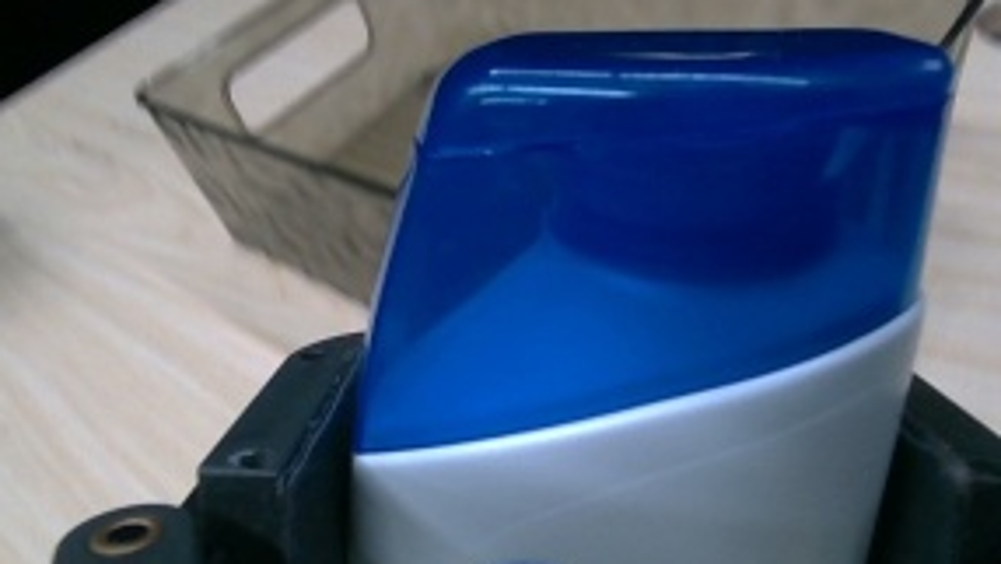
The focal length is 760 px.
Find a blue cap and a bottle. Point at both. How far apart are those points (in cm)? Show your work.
Blue cap: at (666, 187), depth ~ 6.3 cm
Bottle: at (649, 313), depth ~ 6.6 cm
Gap in the image plane ~ 1.0 cm
Depth gap = 6.6 - 6.3 = 0.3 cm
Total distance = sqrt(gap in the image plane**2 + depth gap**2) = sqrt(1.0**2 + 0.3**2) = 1.0 cm
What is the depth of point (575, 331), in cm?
6.8
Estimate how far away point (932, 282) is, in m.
0.249
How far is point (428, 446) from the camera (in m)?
0.074
